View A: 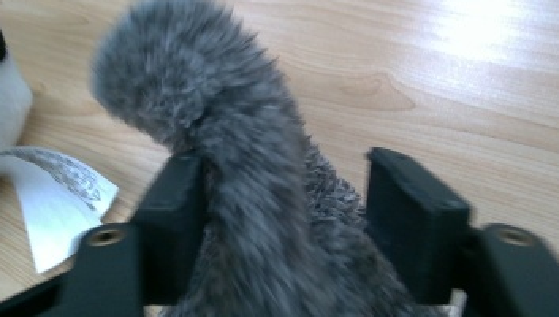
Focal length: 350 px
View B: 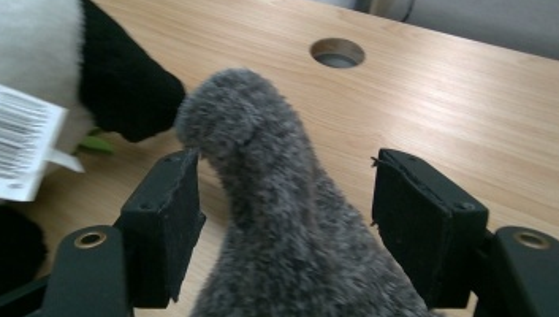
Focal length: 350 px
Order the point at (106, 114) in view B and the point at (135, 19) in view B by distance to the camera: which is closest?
The point at (106, 114) in view B is nearer the lens.

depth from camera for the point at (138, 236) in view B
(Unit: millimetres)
Approximately 67 mm.

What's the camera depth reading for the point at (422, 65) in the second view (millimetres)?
Depth: 305 mm.

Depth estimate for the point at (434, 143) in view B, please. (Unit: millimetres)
I'd say 244 mm.

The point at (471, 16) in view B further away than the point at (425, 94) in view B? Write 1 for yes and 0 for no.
1

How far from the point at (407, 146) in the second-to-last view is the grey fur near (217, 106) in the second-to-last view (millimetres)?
Close to 107 mm.

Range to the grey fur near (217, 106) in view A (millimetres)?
Maybe 92 mm.

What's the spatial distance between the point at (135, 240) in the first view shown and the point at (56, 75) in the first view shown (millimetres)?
Close to 208 mm.

